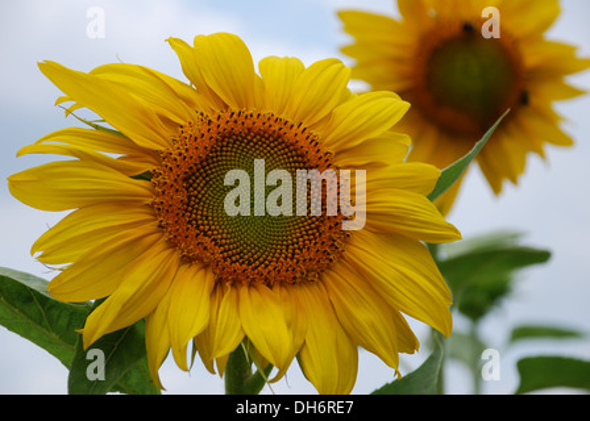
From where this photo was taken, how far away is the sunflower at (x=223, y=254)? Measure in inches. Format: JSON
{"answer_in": 21.6}
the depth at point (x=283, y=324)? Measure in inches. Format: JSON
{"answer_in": 20.8}
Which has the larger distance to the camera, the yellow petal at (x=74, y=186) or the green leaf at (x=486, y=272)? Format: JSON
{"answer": "green leaf"}
